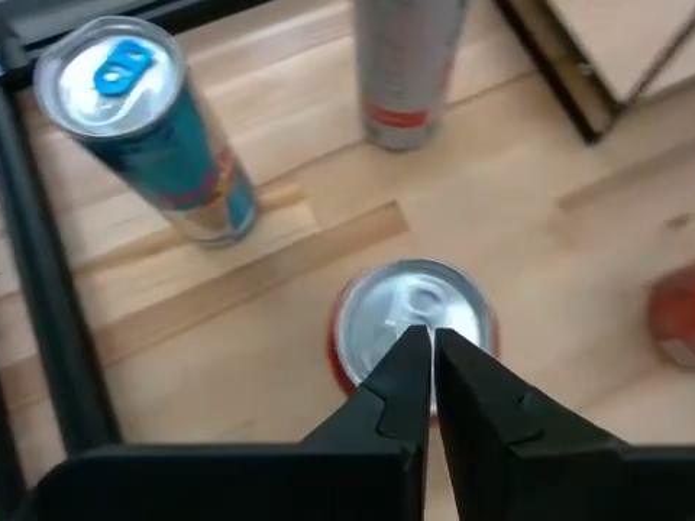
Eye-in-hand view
What's the camera's distance to the grey can at pixel (x=407, y=70) (m)? Reply in plain English.
=> Around 0.233m.
What's the camera's distance to the spot at pixel (x=400, y=481) (m)? Reply in plain English.
=> Around 0.035m.
What's the camera's distance to the spot at pixel (x=362, y=329) (m)? Reply in plain English.
=> Around 0.164m.
What's the camera's distance to the blue can at pixel (x=146, y=128) (m)? Reply in plain English.
=> Around 0.178m.
What's the camera's distance to the spot at pixel (x=475, y=26) (m)? Reply in plain English.
=> Around 0.339m.
What's the camera's distance to the spot at pixel (x=261, y=128) (m)? Reply in plain English.
=> Around 0.324m.
Determine the distance from the grey can at pixel (x=407, y=70) to the blue can at pixel (x=146, y=128). Answer in m. Reply in plain English.
=> About 0.126m apart.
